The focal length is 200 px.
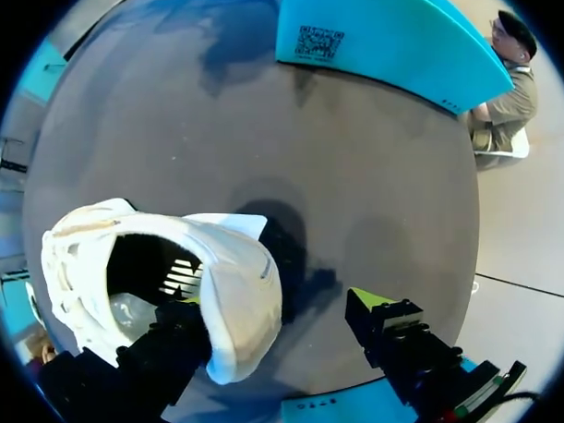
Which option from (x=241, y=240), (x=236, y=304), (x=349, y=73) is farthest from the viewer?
(x=349, y=73)

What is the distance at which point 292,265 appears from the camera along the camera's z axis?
169 millimetres

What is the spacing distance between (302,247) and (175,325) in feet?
0.42

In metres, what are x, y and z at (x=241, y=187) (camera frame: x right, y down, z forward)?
(-0.036, -0.021, 0.168)

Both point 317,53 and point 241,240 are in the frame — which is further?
point 317,53

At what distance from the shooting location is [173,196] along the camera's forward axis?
162 mm

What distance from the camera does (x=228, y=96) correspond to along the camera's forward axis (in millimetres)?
169

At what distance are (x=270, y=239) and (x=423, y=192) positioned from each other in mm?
182

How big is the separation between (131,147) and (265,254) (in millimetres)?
191

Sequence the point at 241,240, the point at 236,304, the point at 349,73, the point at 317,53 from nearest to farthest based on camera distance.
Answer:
1. the point at 236,304
2. the point at 241,240
3. the point at 317,53
4. the point at 349,73

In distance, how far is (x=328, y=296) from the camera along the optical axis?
0.562 ft

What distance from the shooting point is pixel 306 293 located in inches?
6.68

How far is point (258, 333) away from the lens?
0.06 metres

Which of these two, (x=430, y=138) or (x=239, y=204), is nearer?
(x=239, y=204)

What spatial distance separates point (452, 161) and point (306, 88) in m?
0.23

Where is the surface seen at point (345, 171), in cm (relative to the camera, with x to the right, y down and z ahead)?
(6.0, -3.9, 17.6)

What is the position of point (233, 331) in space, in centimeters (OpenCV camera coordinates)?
(-1.6, 3.7, 5.1)

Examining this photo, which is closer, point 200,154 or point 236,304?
point 236,304

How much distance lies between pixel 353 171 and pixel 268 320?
155mm

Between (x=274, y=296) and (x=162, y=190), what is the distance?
0.15m

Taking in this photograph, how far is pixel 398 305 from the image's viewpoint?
0.07 meters

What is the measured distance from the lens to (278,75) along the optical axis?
0.17 m

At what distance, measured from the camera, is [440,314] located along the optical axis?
18.4cm
